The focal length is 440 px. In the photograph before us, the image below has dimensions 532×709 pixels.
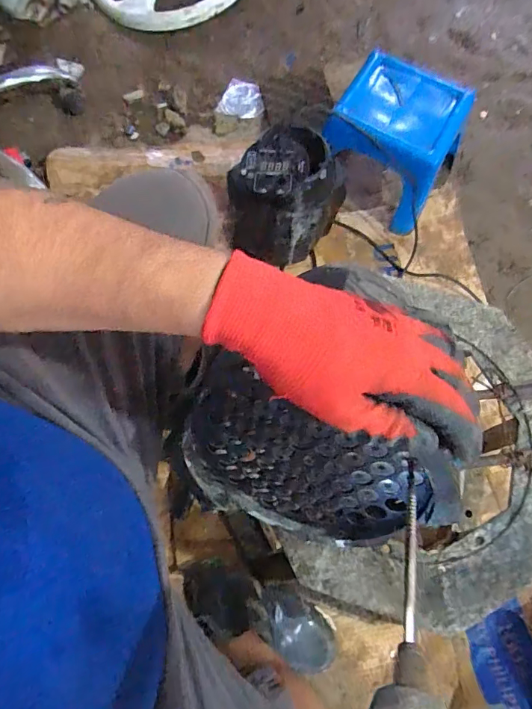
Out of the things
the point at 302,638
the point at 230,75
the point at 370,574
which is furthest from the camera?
the point at 230,75

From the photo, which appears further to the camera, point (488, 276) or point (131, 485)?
point (488, 276)

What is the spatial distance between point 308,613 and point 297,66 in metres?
1.273

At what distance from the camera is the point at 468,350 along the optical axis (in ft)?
1.862

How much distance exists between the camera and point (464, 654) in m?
0.744

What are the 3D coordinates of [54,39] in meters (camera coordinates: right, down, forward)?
(-0.526, -0.787, 1.087)

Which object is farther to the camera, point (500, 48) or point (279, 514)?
point (500, 48)

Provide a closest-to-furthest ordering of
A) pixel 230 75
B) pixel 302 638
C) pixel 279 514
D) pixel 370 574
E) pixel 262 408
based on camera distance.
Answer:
pixel 262 408 < pixel 279 514 < pixel 370 574 < pixel 302 638 < pixel 230 75

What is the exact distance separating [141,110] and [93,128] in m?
0.127

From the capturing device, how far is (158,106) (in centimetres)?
109.2

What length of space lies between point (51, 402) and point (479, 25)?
59.57 inches

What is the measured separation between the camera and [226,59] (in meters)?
1.164

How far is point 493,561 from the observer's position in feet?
1.566

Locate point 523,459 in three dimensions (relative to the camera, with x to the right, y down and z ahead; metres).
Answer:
(0.297, 0.121, 0.507)

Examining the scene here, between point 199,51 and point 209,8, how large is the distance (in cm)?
10.3

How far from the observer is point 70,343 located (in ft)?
1.274

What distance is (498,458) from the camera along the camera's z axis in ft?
1.700

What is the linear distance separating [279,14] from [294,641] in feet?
4.676

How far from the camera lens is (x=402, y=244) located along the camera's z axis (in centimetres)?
101.2

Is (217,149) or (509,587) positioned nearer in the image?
(509,587)

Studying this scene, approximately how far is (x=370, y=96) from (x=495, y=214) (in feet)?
1.406

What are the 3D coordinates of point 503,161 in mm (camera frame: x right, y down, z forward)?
(600, -489, 1094)

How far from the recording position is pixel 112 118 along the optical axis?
43.09 inches
